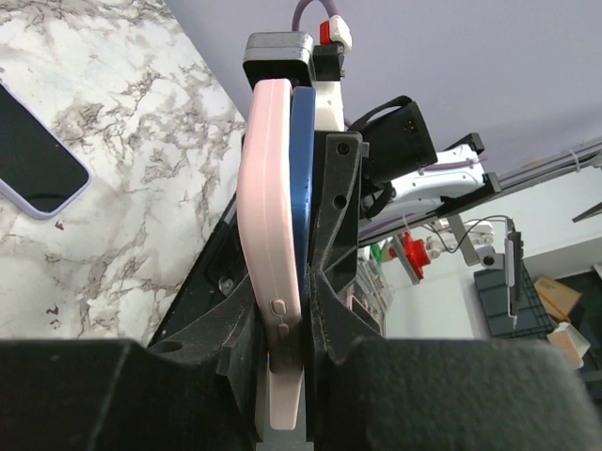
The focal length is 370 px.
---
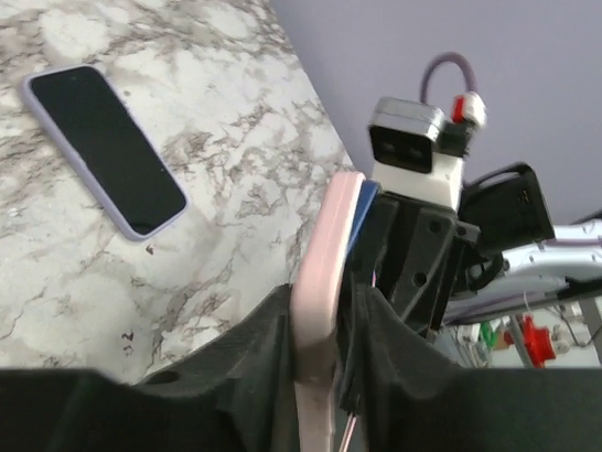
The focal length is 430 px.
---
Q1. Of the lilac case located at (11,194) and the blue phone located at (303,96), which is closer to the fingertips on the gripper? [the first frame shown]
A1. The blue phone.

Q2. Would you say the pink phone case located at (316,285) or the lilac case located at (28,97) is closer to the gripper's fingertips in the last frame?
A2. The pink phone case.

